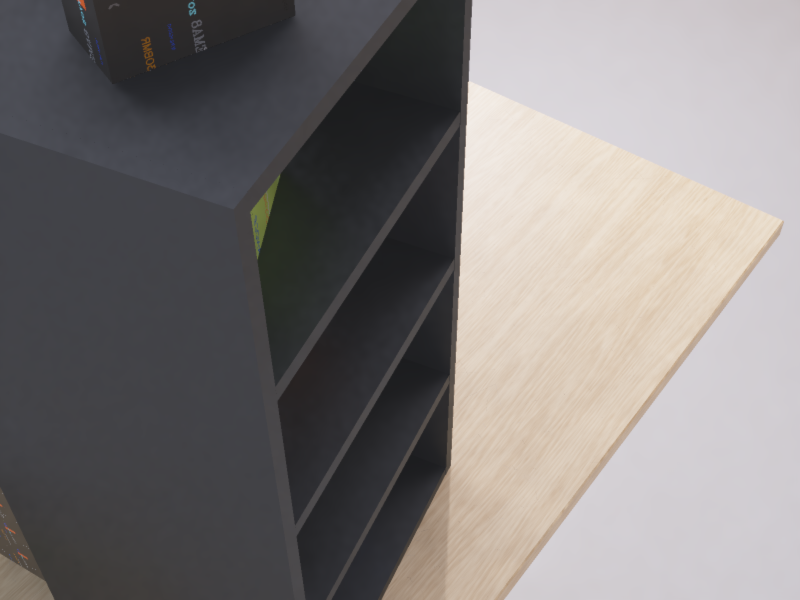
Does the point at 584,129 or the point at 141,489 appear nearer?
the point at 141,489

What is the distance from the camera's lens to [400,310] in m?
1.02

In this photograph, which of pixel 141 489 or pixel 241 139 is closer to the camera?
pixel 241 139

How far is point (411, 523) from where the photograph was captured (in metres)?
1.27

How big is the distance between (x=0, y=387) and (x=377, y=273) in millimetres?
343

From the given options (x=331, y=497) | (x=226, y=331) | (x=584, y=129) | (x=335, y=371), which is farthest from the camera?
(x=584, y=129)

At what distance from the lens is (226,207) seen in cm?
61.3

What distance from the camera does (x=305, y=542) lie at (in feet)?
3.48

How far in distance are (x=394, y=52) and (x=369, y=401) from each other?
0.936 ft

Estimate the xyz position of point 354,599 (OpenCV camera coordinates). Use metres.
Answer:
(-0.048, 0.315, 1.211)

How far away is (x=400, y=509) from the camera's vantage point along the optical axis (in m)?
1.28

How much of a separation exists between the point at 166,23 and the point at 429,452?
0.74 m

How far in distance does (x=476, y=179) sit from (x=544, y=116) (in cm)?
18.1

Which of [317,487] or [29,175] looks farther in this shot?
[317,487]

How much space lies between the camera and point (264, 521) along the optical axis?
0.86 m

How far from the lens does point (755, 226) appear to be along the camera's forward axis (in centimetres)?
160.2

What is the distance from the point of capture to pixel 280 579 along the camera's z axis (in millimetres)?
917

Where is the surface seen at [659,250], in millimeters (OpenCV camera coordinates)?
(354, -68, 1572)

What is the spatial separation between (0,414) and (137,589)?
0.24 metres

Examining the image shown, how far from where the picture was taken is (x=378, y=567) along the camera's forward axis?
123.6 cm

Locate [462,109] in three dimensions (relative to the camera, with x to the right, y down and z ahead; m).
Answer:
(0.051, -0.155, 0.940)

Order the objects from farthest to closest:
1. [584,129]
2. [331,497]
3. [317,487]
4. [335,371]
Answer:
1. [584,129]
2. [331,497]
3. [335,371]
4. [317,487]

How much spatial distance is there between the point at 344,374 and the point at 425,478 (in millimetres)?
372
